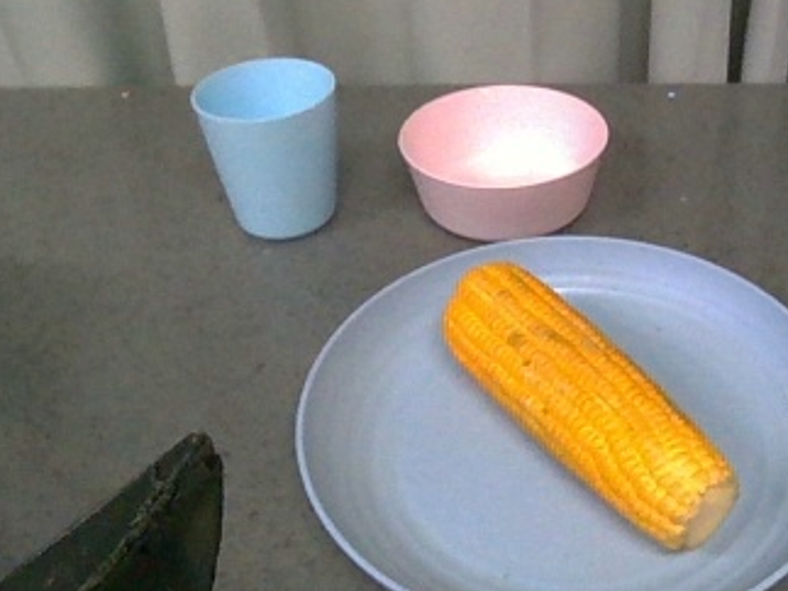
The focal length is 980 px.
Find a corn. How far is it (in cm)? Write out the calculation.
Location: (542, 360)
Endpoints: (548, 447), (630, 360)
Size in the image = √((630 - 548)² + (447 - 360)²) = 120 px
Real size ≈ 4.6 cm
Distance from the camera = focal length × real size / size in the image = 980 × 4.6 / 120 = 37.6 cm
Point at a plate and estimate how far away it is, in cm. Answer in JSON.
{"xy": [428, 484], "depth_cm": 38.8}
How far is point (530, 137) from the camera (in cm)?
60.1
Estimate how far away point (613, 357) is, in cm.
38.6
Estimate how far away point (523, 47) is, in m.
0.69
